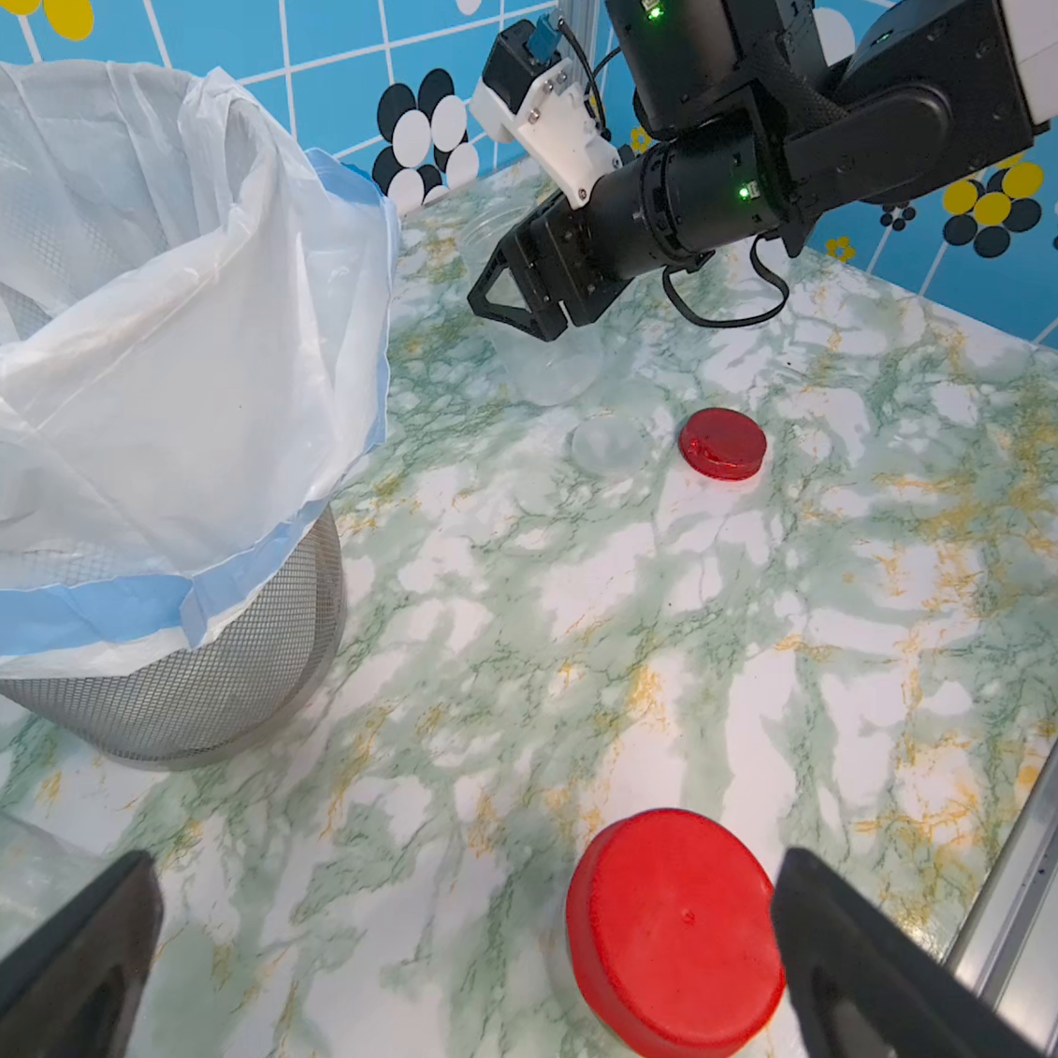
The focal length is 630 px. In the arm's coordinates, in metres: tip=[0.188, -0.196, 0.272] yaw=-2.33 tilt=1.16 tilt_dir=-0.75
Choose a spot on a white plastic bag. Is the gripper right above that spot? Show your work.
White plastic bag: pixel (120, 364)
Where the gripper would land: (465, 1019)
Error right in the image ≈ -0.092 m
Error up in the image ≈ 0.118 m
Image right, in the arm's axes = (cos(yaw), sin(yaw)) = (cos(-2.33), sin(-2.33)) = (-0.688, -0.725)
Image up, in the arm's axes = (-sin(yaw), cos(yaw)) = (0.725, -0.688)
Move = error right × image right + error up × image up = -0.092 × (-0.688, -0.725) + 0.118 × (0.725, -0.688) = (0.149, -0.014) m
Target = tip + move = (0.188, -0.196) + (0.149, -0.014) = (0.337, -0.210) m
Distance to move = √(0.149² + (-0.014)²) = 0.150 m
Lined up (within 0.02 m)? 0.150 ≥ 0.02, so no
